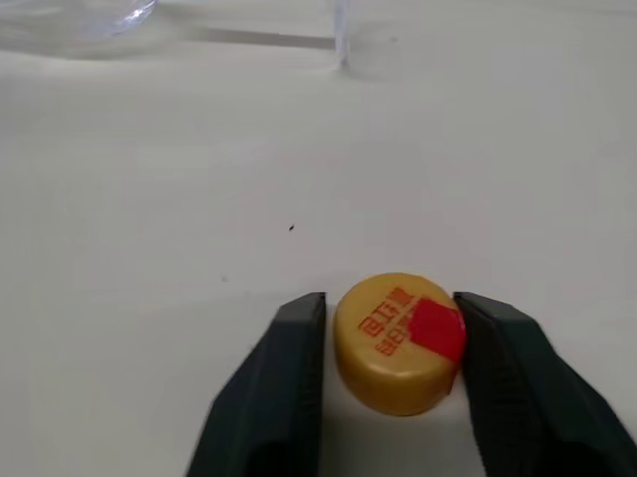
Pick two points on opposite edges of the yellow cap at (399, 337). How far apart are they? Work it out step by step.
Actual size: about 3.0 cm
Edge pixels: (399, 273), (399, 414)
Apparent size = 414 - 273 = 141 px
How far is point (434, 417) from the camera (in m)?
0.097
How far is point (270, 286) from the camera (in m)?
0.115
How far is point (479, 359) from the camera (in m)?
0.086
